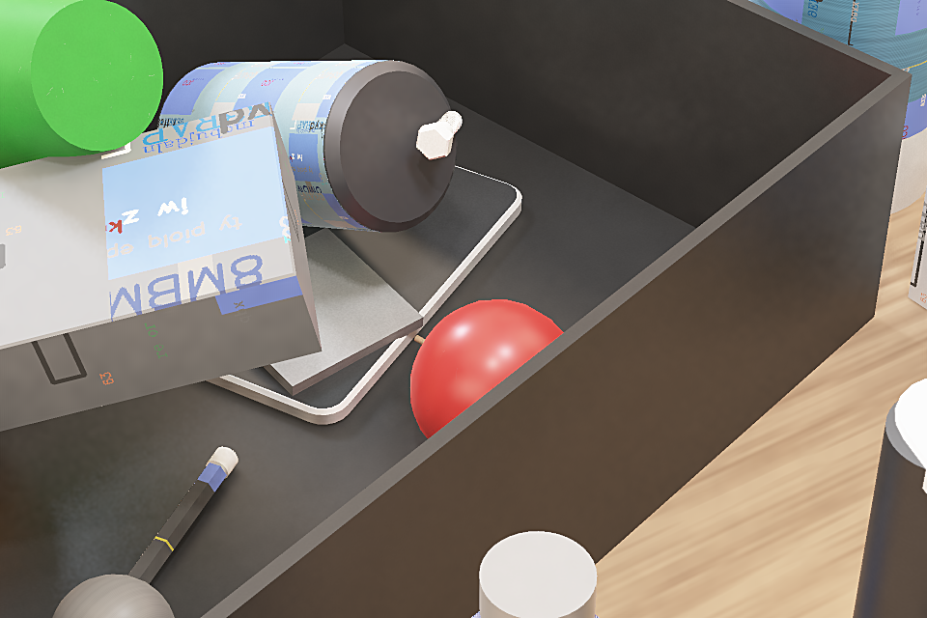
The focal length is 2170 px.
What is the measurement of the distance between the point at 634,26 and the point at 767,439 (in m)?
0.179

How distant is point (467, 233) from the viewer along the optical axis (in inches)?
35.59

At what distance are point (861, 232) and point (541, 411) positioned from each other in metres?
0.196

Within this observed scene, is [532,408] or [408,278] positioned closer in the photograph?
[532,408]

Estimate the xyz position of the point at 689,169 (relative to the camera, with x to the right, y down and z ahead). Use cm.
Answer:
(9.4, -5.8, 90.2)

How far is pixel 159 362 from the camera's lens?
2.324 ft

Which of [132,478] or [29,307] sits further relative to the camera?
[132,478]

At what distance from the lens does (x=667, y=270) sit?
2.360ft

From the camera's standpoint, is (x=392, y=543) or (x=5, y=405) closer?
(x=392, y=543)

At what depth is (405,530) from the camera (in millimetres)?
663

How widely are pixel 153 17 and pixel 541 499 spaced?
0.309m

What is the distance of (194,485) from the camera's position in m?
0.796

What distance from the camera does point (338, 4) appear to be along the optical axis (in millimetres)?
1006

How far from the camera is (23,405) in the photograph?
71.2 centimetres

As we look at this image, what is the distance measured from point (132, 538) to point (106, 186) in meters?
0.134

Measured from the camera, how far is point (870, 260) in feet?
2.787

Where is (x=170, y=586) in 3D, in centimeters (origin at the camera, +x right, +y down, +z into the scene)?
(-10.4, 9.9, 77.0)
